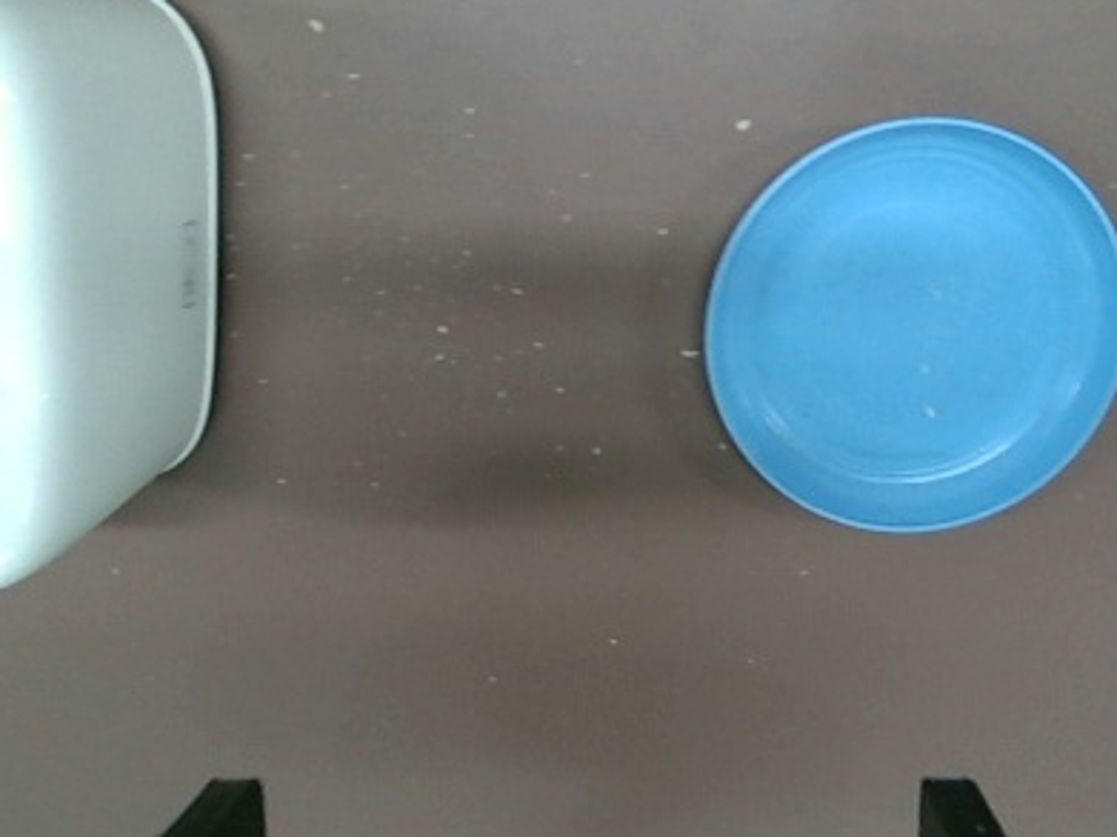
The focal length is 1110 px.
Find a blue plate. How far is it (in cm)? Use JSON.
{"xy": [921, 301], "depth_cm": 53.2}
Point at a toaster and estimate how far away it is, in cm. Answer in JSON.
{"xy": [7, 84], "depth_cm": 34.8}
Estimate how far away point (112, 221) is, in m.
0.406
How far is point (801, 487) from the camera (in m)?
0.545
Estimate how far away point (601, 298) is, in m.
0.534
